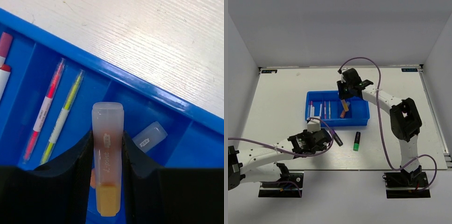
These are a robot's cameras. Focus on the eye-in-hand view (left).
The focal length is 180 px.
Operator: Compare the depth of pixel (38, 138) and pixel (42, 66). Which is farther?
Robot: pixel (38, 138)
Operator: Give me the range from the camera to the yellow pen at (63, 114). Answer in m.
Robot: 0.237 metres
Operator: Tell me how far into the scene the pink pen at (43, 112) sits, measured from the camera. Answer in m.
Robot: 0.239 metres
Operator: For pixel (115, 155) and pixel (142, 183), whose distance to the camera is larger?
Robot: pixel (115, 155)
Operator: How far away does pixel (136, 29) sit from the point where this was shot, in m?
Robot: 0.219 metres
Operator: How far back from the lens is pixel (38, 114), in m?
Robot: 0.240 metres
